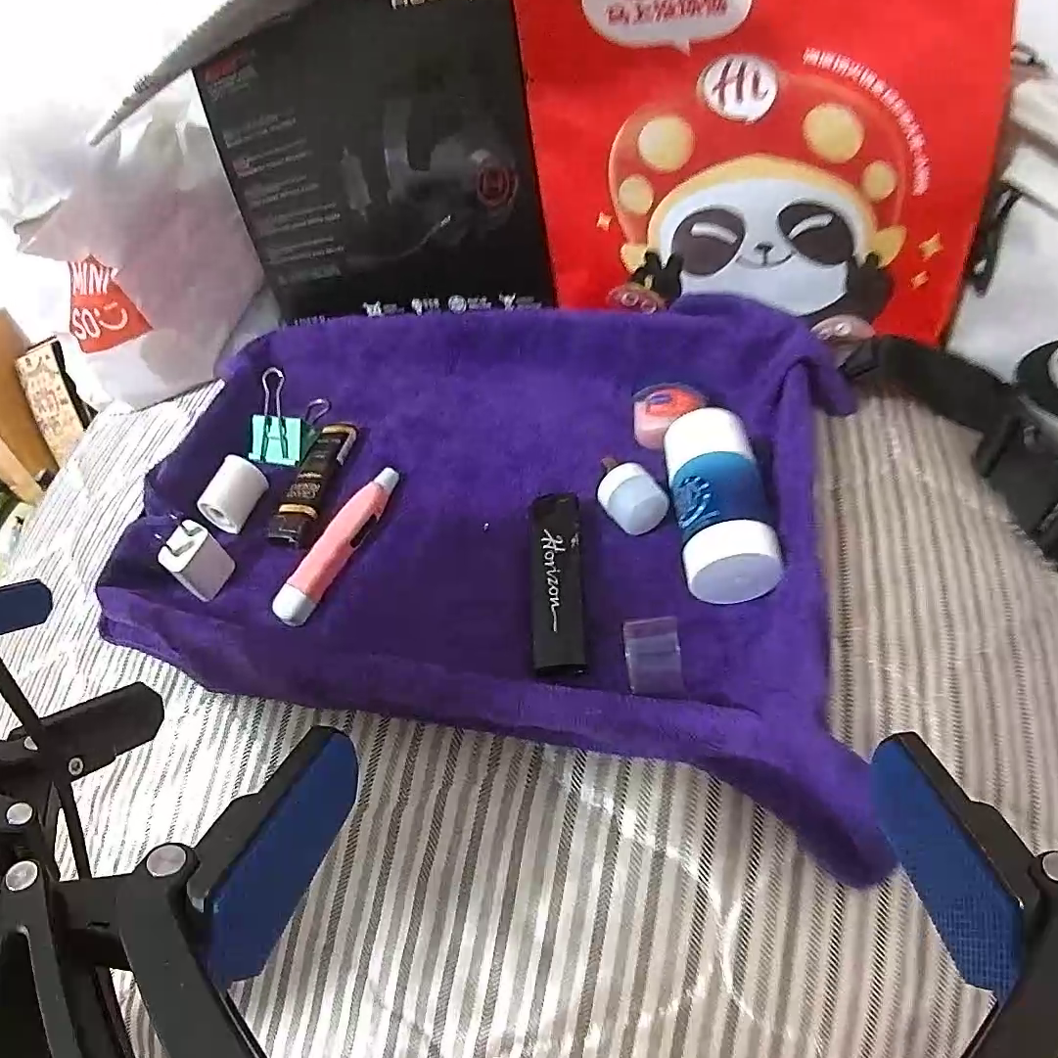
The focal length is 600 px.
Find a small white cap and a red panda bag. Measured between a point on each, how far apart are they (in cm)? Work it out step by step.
Small white cap: at (730, 560), depth ≈ 20.7 cm
Red panda bag: at (768, 87), depth ≈ 20.3 cm
Offset in the image plane ≈ 21.5 cm
Depth offset = 20.7 - 20.3 = 0.4 cm
Straight-line distance = sqrt(offset in the image plane^2 + depth offset^2) = sqrt(21.5^2 + 0.4^2) = 21.5 cm
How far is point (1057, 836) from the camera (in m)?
0.167
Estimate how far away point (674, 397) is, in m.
0.274
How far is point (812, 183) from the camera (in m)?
0.236
